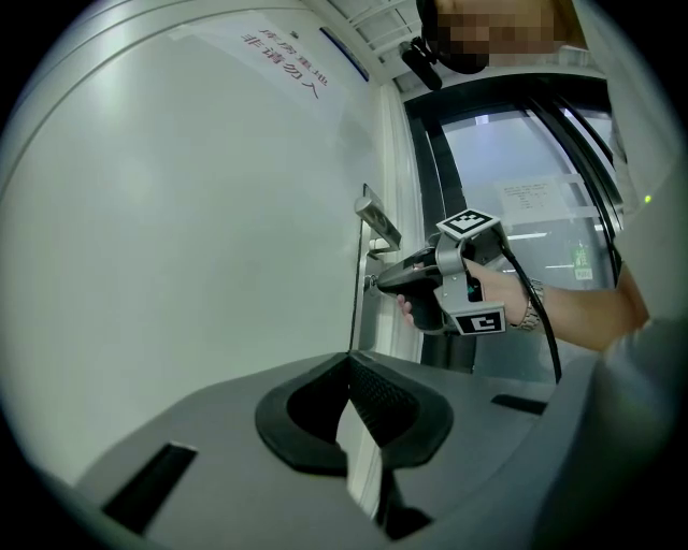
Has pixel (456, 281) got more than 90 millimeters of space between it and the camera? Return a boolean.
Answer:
true
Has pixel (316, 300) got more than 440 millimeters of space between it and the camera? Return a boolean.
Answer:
false
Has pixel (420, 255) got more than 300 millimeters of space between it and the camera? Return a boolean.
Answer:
false
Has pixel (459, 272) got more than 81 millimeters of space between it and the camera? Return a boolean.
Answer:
true
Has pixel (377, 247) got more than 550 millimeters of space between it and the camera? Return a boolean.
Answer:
false
